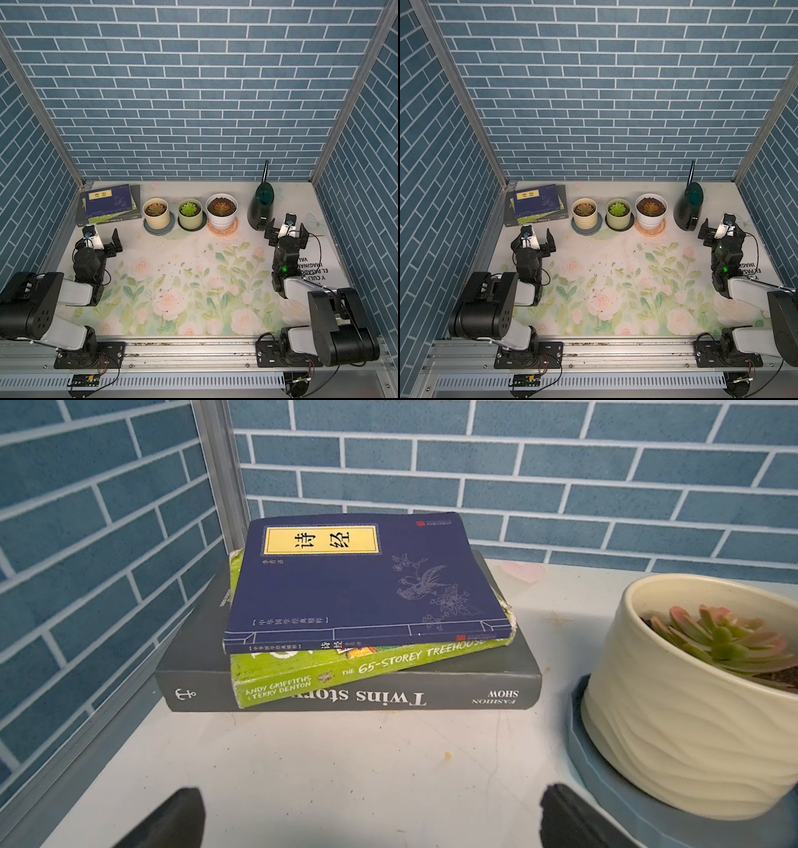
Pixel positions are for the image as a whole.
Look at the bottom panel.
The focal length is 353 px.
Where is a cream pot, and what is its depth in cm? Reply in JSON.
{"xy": [698, 724], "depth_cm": 17.0}
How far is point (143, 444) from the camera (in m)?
0.364
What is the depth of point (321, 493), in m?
0.497
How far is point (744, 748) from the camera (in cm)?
16.2
